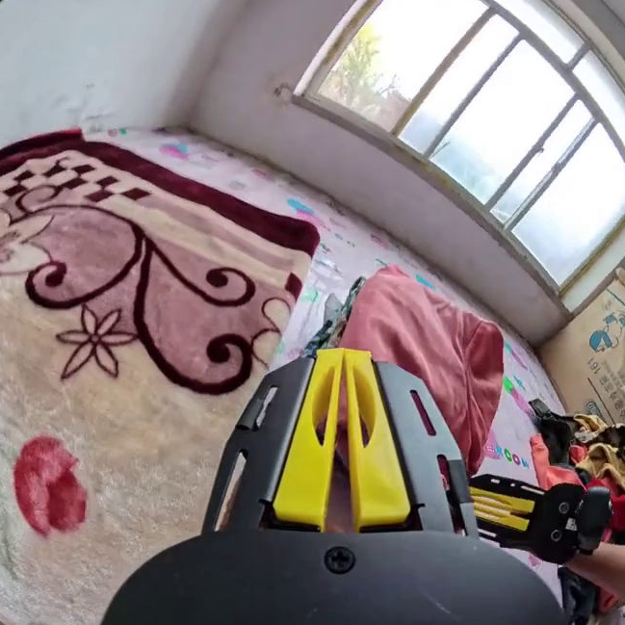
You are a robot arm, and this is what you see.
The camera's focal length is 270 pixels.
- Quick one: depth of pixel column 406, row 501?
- About 56 millimetres
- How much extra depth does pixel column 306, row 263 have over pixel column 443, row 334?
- About 296 millimetres
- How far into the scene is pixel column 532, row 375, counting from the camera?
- About 1308 millimetres
